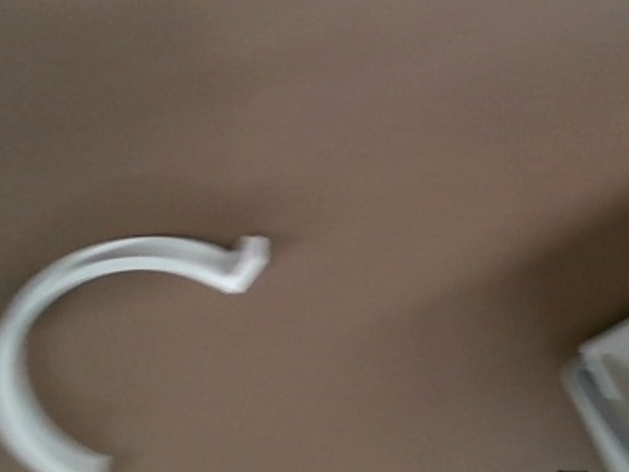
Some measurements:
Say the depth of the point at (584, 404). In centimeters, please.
About 43.7 centimeters
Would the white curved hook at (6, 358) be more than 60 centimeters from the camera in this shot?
No
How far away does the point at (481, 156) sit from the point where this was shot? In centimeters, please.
About 39.4 centimeters
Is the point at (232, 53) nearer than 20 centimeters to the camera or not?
No
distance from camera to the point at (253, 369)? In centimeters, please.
About 43.2 centimeters
